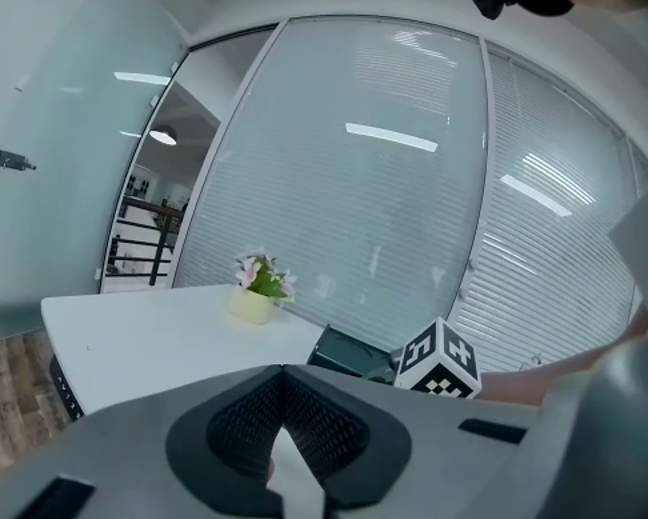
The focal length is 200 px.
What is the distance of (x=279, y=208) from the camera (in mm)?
757

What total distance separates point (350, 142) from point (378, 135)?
110 mm

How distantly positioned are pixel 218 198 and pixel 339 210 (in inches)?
21.51

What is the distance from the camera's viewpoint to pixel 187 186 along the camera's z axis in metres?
1.933

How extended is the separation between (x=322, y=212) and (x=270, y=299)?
38.1 centimetres

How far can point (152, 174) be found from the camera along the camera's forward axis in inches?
64.42

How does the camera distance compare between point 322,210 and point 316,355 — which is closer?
point 316,355

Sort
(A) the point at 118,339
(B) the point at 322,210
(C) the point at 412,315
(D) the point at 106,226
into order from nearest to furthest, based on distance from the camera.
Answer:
(A) the point at 118,339, (C) the point at 412,315, (B) the point at 322,210, (D) the point at 106,226

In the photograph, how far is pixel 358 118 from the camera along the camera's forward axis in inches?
28.57

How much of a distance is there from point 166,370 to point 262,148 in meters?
0.871

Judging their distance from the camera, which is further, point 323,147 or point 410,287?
point 323,147

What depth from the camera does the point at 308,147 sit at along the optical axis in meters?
0.752

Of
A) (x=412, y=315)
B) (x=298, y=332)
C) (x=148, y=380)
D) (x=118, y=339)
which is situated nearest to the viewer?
(x=148, y=380)

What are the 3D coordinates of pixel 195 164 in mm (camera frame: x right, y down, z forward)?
(-1470, -1146, 1943)

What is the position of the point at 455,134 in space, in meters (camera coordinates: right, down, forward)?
(0.518, -0.476, 0.659)

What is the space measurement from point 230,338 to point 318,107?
92.6cm

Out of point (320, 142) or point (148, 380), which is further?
point (320, 142)

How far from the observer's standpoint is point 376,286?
68.2cm

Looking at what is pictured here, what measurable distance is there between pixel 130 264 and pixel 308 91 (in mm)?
2278

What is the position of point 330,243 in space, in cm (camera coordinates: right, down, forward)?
(2.2, -5.7, 71.8)

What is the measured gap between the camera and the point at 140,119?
97.5cm

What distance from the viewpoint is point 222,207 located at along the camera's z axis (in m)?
0.802

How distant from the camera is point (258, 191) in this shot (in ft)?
2.550
